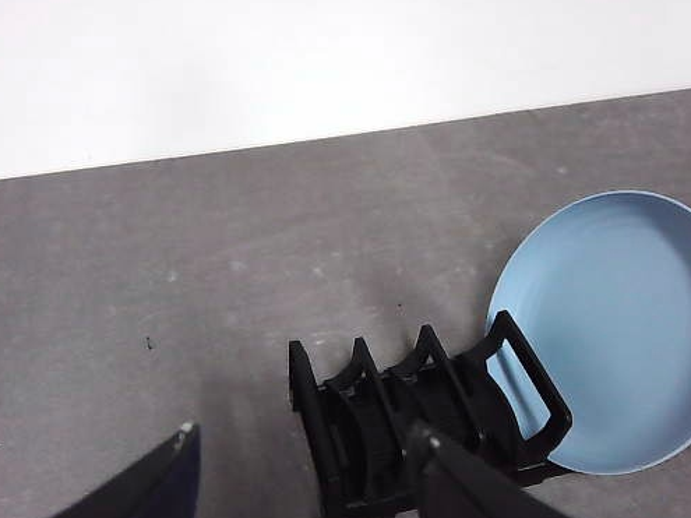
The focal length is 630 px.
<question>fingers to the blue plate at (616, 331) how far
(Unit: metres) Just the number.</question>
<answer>0.408</answer>
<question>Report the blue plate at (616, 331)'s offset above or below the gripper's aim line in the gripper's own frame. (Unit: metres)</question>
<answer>0.103 down</answer>
